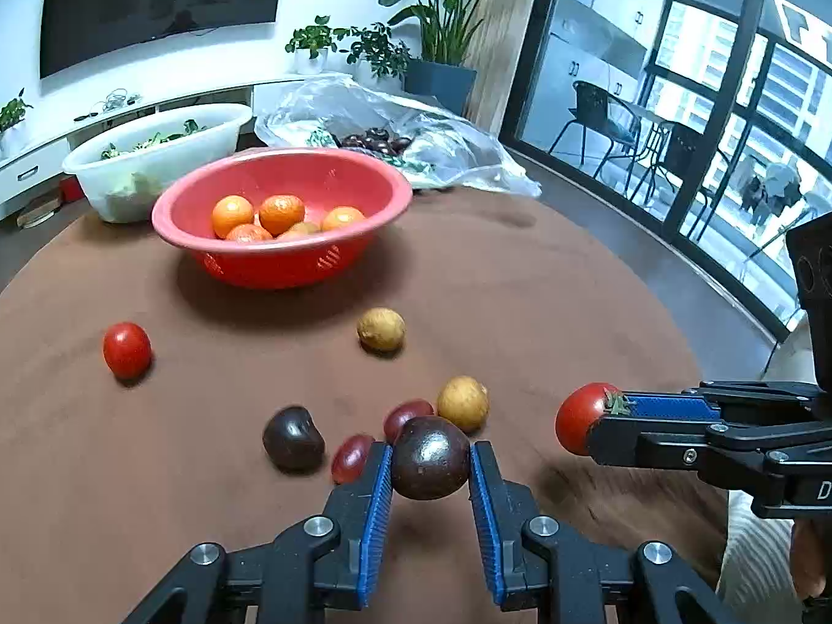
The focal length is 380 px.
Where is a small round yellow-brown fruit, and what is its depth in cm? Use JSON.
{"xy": [463, 400], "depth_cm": 18.6}
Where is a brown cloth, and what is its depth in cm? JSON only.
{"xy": [463, 265], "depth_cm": 31.2}
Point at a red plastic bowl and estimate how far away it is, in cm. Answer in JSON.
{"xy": [327, 179], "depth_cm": 31.7}
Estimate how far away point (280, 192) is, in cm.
31.6
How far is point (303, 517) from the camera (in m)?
0.151
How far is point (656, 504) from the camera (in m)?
0.181
